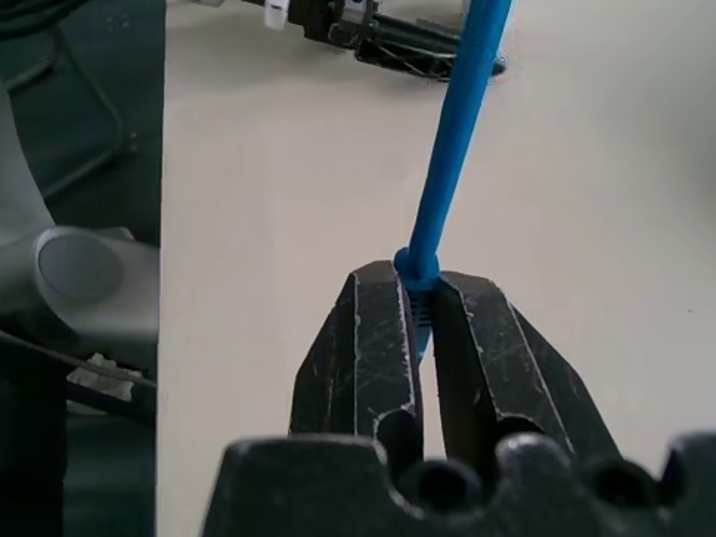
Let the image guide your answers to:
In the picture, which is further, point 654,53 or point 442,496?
point 654,53

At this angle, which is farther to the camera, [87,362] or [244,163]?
[87,362]

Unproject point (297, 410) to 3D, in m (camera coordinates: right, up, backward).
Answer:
(-0.007, -0.017, -0.070)

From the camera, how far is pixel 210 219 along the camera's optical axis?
0.864 feet

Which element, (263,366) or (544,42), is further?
(544,42)

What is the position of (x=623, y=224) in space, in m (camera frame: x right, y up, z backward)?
(0.113, 0.019, -0.245)

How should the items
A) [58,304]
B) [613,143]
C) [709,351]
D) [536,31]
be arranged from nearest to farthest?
[709,351] → [613,143] → [536,31] → [58,304]

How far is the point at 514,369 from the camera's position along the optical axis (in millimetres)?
70

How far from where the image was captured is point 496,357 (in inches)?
2.83

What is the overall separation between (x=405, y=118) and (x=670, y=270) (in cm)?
14.1

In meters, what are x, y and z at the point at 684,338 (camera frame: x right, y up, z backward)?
(0.122, -0.026, -0.213)

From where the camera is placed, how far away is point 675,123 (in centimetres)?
27.7

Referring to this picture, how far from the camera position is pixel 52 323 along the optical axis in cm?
42.5

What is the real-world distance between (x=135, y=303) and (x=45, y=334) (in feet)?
0.21

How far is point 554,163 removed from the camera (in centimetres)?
26.8

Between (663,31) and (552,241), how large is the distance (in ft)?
0.56

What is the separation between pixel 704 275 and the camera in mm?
228

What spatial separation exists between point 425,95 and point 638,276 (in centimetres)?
14.0

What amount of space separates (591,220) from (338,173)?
0.376 feet

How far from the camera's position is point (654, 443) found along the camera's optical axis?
0.19 m

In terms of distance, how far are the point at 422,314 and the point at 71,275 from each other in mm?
402

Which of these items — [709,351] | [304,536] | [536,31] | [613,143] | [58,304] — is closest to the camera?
[304,536]

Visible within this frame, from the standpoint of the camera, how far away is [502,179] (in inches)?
10.38
